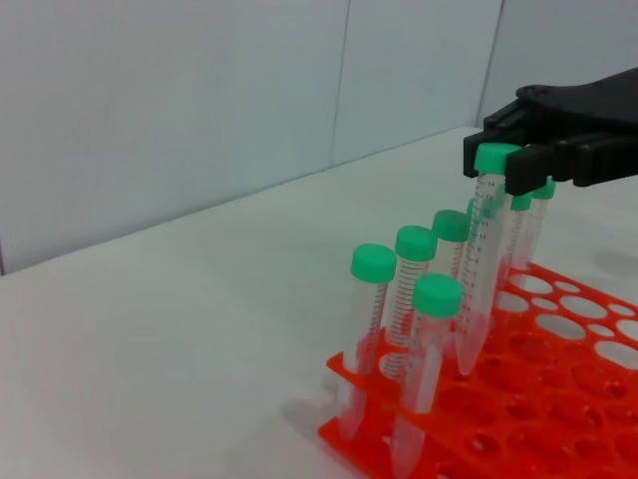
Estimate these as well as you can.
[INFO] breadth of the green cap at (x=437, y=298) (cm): 2
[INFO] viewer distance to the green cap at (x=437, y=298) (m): 0.25
